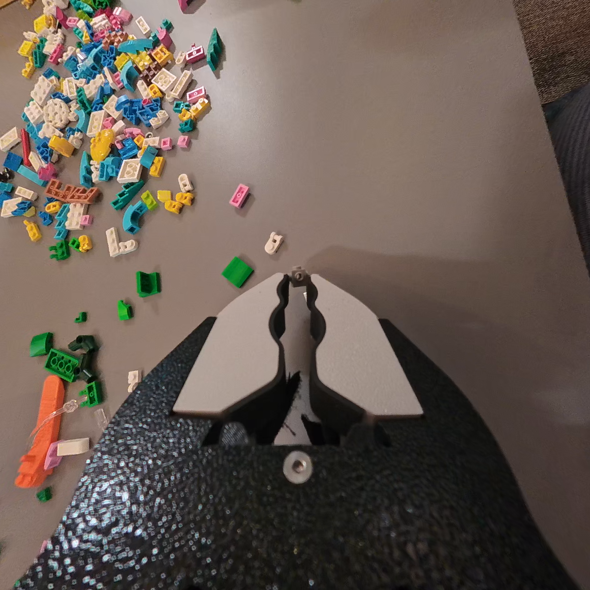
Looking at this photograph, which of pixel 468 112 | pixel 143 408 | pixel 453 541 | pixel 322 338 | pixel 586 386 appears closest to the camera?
pixel 453 541

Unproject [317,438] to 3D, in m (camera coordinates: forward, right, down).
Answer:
(0.141, 0.013, 0.082)

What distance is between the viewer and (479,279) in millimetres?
136

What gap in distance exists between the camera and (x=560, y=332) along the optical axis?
0.12m

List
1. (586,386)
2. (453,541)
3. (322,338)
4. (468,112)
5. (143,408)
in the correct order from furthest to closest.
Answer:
(468,112), (586,386), (322,338), (143,408), (453,541)

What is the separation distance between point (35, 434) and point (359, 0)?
402 mm

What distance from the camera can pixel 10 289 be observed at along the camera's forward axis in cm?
22.3

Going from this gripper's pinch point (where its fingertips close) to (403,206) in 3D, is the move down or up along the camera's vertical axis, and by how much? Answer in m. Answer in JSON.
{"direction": "up", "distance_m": 0.045}

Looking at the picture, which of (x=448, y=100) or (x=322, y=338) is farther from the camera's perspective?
(x=448, y=100)

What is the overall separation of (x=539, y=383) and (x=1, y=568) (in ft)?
1.19

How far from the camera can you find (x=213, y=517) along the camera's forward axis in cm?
4.3

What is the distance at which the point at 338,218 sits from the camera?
0.530ft

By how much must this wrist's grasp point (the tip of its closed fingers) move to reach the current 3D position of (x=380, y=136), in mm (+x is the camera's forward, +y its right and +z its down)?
(20, 57, -96)

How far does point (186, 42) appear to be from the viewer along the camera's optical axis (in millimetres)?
225

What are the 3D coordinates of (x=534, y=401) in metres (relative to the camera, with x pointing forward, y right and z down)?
(0.120, 0.117, 0.052)

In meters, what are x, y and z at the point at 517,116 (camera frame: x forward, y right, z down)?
(0.146, 0.131, -0.105)

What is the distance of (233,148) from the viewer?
0.629 ft

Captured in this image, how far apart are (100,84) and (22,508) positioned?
36.0 centimetres

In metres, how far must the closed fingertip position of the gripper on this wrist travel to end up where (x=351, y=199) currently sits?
0.07

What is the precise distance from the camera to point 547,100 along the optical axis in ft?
2.65

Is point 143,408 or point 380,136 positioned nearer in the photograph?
point 143,408

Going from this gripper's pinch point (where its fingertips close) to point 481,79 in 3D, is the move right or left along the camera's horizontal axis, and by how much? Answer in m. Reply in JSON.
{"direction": "right", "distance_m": 0.116}

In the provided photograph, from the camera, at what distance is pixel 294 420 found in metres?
0.15

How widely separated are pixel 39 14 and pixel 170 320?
426 millimetres

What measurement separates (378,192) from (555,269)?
0.331ft

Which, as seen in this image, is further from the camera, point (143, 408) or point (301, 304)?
point (301, 304)

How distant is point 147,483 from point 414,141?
20.3 centimetres
